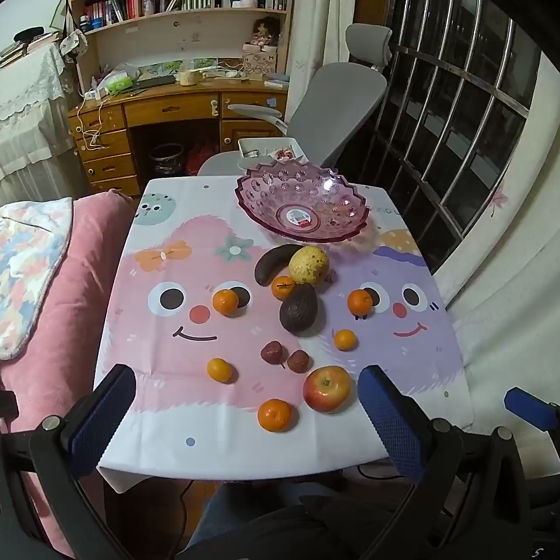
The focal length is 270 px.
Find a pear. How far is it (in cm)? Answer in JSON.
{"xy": [309, 264], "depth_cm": 41.2}
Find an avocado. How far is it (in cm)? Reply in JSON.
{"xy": [299, 307], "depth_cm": 38.1}
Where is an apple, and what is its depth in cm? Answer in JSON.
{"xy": [327, 388], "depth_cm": 31.7}
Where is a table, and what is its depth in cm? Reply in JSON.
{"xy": [168, 457], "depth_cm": 30.5}
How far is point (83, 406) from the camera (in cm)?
7.7
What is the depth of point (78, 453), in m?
0.061
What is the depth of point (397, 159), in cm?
71.0
